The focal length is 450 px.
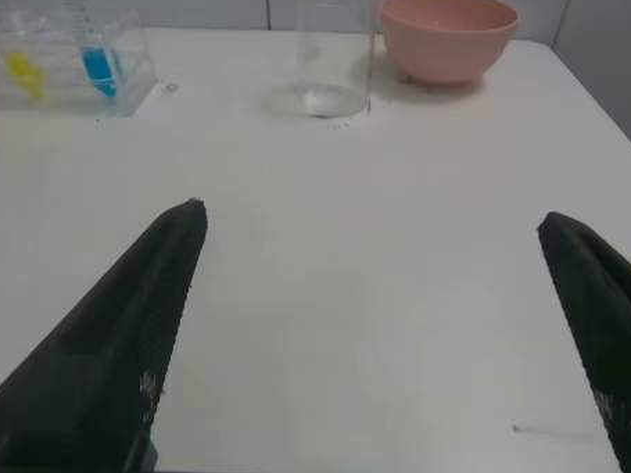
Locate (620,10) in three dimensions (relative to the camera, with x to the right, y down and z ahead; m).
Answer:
(0.406, -0.301, 0.577)

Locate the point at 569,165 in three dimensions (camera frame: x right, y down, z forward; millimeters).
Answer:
(223, -62, 383)

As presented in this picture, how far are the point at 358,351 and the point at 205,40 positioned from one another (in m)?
0.509

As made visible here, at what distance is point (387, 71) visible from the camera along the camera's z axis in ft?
1.737

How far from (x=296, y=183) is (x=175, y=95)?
20.9 cm

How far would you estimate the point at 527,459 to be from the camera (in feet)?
0.664

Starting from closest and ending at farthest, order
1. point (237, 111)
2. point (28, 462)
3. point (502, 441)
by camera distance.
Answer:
point (28, 462) < point (502, 441) < point (237, 111)

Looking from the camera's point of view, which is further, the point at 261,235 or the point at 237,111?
the point at 237,111

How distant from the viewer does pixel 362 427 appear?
216 mm

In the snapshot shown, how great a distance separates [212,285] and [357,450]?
13.4 centimetres

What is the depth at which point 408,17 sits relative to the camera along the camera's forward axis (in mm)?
527

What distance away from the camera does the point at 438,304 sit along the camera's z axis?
0.891 ft

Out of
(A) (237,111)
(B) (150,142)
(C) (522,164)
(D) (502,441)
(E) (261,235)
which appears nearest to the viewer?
(D) (502,441)

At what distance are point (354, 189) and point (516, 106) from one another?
0.232 metres

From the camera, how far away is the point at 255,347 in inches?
9.89

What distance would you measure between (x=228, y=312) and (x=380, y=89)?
0.330 m

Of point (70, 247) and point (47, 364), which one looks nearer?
point (47, 364)

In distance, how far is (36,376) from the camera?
0.071m

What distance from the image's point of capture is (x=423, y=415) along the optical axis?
0.220 meters

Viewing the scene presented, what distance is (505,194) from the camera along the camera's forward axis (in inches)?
13.91

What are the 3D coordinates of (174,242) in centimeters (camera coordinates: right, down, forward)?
(-3.2, 0.1, 10.2)

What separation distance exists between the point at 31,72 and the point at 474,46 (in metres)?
0.424

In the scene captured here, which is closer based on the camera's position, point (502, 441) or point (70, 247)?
point (502, 441)
